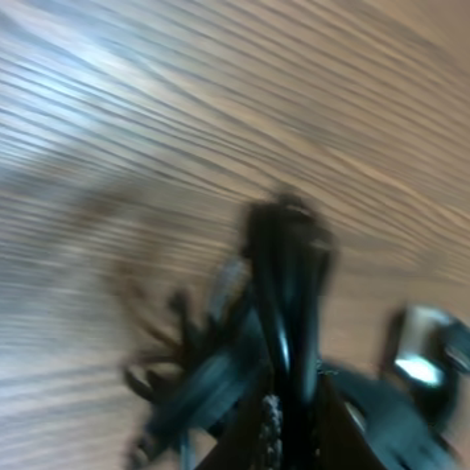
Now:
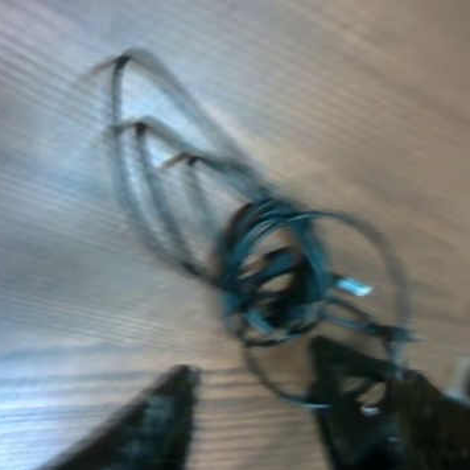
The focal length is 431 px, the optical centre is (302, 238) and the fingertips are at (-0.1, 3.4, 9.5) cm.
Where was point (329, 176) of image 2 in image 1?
[256, 119]
